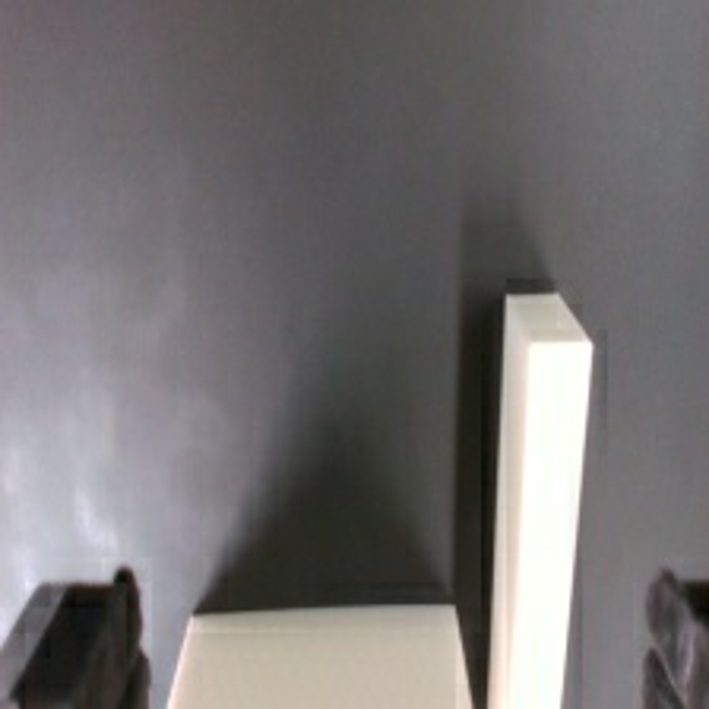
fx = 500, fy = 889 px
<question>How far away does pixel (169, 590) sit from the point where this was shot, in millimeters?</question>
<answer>roughly 223 mm</answer>
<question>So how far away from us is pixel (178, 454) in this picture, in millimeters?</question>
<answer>roughly 210 mm</answer>
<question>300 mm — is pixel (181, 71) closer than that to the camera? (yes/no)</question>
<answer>yes</answer>
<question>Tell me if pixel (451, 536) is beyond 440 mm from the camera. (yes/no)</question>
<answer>no</answer>
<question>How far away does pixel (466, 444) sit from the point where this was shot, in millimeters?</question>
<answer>roughly 210 mm</answer>
